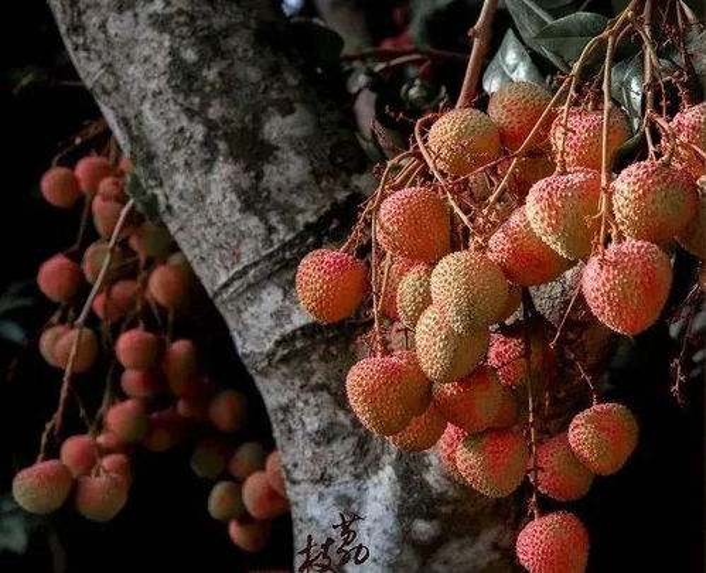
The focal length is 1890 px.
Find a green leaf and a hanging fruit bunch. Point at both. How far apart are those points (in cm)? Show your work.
Green leaf: at (570, 33), depth ≈ 80.4 cm
Hanging fruit bunch: at (135, 367), depth ≈ 118.5 cm
Offset in the image plane ≈ 27.9 cm
Depth offset = 118.5 − 80.4 = 38.1 cm
Total distance = √(offset in the image plane² + depth offset²) = √(27.9² + 38.1²) = 47.2 cm
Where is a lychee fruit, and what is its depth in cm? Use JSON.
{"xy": [627, 285], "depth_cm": 64.5}
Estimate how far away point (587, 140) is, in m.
0.69
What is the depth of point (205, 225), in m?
0.93
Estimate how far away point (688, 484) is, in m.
1.17
